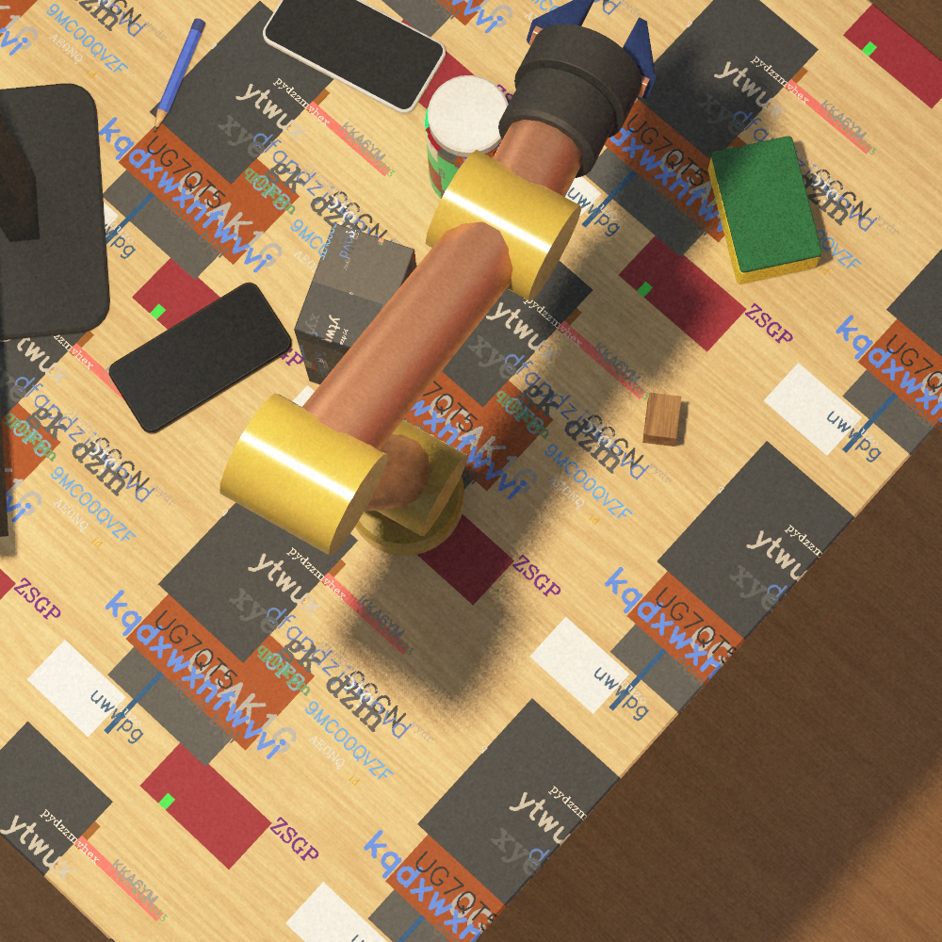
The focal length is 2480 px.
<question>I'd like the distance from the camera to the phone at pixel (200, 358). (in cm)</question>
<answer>The camera is separated from the phone at pixel (200, 358) by 207 centimeters.</answer>
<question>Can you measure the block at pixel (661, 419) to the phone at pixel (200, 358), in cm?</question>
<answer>The block at pixel (661, 419) and the phone at pixel (200, 358) are 39 centimeters apart.</answer>
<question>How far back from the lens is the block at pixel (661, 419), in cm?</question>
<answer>Seen from the camera, the block at pixel (661, 419) lies at a depth of 203 centimeters.</answer>
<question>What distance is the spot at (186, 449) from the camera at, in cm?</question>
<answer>The photo places the spot at (186, 449) at a depth of 206 centimeters.</answer>
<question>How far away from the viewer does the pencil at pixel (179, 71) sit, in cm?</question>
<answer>The distance between the lens and the pencil at pixel (179, 71) is 212 centimeters.</answer>
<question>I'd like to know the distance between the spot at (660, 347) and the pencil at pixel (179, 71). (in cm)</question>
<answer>Between the spot at (660, 347) and the pencil at pixel (179, 71), the distance is 47 centimeters.</answer>
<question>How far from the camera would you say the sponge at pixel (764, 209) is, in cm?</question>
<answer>The estimated depth of the sponge at pixel (764, 209) from the camera is 206 centimeters.</answer>
